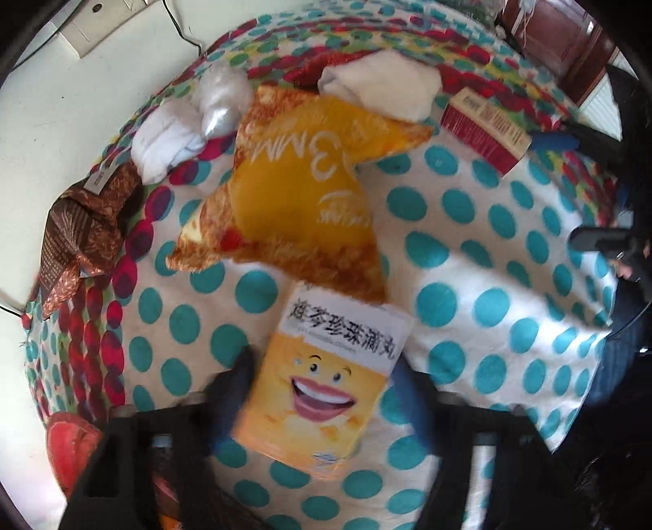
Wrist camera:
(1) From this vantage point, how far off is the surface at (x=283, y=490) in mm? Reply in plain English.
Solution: It's roughly 111 mm from the lens.
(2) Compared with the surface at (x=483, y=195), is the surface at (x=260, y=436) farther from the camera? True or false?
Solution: False
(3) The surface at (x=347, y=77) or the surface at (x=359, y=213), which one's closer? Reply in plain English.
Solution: The surface at (x=359, y=213) sits closer.
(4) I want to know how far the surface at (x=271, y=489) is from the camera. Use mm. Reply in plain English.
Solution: Approximately 112 mm.
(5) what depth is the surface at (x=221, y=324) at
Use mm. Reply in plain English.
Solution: Roughly 131 mm from the viewpoint.
